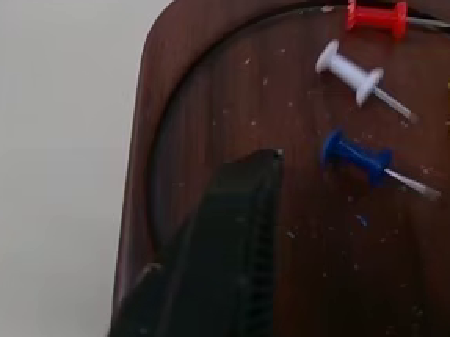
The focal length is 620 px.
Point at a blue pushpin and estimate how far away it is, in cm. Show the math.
Location: (339, 148)
Opposite edges: (323, 144), (436, 190)
Size in pixels = √((436 - 323)² + (190 - 144)²) = 122 px
True size ≈ 2.6 cm
Distance from the camera = focal length · true size / size in pixels = 620 · 2.6 / 122 = 13.2 cm
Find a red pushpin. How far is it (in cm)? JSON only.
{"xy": [394, 19], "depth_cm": 13.9}
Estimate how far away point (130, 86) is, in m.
0.135
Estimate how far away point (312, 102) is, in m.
0.132
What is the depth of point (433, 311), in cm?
11.6
